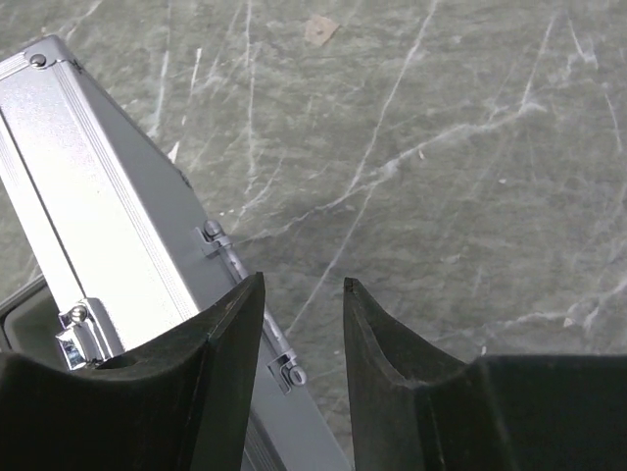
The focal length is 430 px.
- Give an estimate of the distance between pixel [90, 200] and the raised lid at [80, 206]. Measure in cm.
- 0.4 centimetres
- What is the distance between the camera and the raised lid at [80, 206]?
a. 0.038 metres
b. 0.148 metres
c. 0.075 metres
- b
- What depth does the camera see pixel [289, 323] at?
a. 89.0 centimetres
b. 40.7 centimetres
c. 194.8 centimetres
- b
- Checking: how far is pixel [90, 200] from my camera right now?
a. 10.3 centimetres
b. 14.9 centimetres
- b
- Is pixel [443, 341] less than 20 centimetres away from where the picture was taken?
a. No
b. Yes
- a
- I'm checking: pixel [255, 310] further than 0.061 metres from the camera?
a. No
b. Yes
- b
